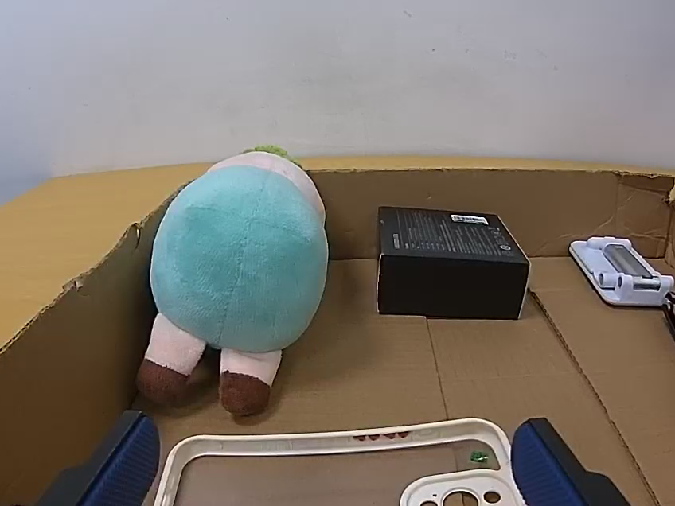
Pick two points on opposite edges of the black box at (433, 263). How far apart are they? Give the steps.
True size ≈ 9.8 cm
Edge pixels: (379, 261), (529, 269)
Apparent size = √((529 − 379)² + (269 − 261)²) = 150 px
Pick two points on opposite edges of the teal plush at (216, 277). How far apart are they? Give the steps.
True size ≈ 8.8 cm
Edge pixels: (149, 270), (323, 290)
Apparent size = √((323 − 149)² + (290 − 270)²) = 175 px
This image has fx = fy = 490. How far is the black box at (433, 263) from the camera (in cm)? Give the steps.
Distance from the camera = focal length × true size / apparent size = 490 × 9.8 / 150 = 32.0 cm
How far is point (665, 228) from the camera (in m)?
0.385
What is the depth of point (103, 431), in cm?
21.0
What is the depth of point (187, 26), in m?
0.737
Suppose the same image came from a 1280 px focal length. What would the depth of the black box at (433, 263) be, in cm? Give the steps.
Distance from the camera = focal length × true size / apparent size = 1280 × 9.8 / 150 = 83.6 cm
